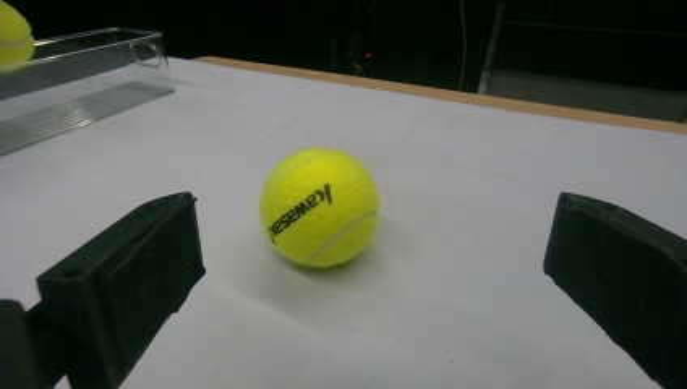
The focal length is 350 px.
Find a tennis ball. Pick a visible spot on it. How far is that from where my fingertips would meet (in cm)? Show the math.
Where the fingertips would meet: pixel (370, 214), depth ≈ 11.2 cm
Tennis ball: pixel (318, 201), depth ≈ 16.7 cm
Ahead = object depth − fingertip depth = 16.7 − 11.2 = 5.5 cm
Right of the fingertips ≈ -2.0 cm
Down from the fingertips ≈ -0.3 cm
Distance = √(ahead² + right² + down²) = √(5.5² + (-2.0)² + (-0.3)²) = 5.9 cm
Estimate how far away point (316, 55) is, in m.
1.499
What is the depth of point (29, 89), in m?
0.328
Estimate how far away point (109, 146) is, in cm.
33.7
